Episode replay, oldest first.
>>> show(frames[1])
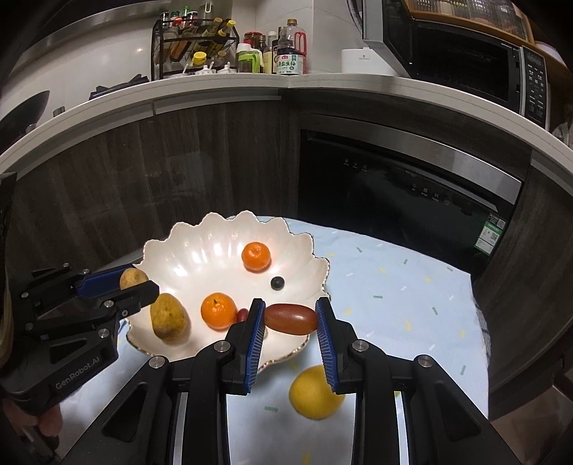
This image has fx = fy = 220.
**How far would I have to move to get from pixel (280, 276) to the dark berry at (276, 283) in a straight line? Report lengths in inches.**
Estimated: 0.5 inches.

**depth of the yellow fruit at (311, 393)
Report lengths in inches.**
The depth is 6.6 inches.

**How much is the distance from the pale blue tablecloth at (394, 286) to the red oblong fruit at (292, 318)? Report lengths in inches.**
Close to 11.1 inches.

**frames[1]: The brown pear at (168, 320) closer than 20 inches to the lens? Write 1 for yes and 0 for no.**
1

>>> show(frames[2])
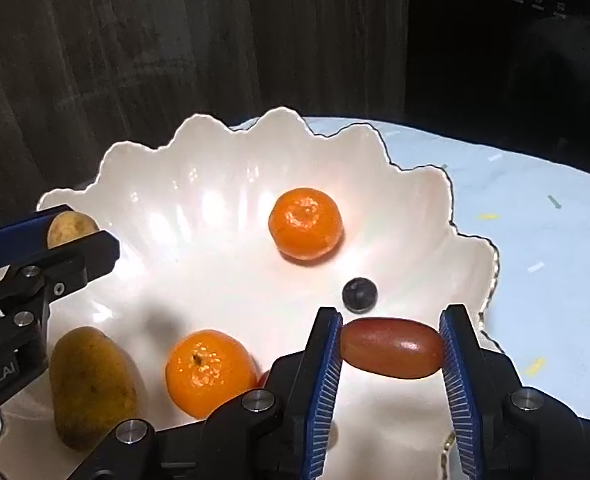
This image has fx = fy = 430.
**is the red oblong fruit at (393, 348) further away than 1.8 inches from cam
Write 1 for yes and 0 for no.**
1

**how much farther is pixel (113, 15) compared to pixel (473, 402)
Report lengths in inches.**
I'd say 11.8 inches.

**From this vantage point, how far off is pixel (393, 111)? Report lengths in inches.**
I'd estimate 25.7 inches.

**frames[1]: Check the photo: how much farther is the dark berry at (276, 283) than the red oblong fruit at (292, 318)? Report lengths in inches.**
Roughly 8.3 inches farther from the camera.

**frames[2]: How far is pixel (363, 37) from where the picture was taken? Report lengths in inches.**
22.3 inches, roughly.

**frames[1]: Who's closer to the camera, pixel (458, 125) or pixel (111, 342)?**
I'd say pixel (111, 342).

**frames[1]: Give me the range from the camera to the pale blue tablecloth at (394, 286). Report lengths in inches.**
I'd estimate 13.0 inches.

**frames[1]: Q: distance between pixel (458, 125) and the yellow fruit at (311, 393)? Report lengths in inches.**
I'd say 18.9 inches.

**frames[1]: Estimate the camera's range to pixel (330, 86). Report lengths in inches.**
It's roughly 16.4 inches from the lens.

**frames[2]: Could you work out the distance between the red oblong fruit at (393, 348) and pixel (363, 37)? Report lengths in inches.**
That's roughly 22.2 inches.

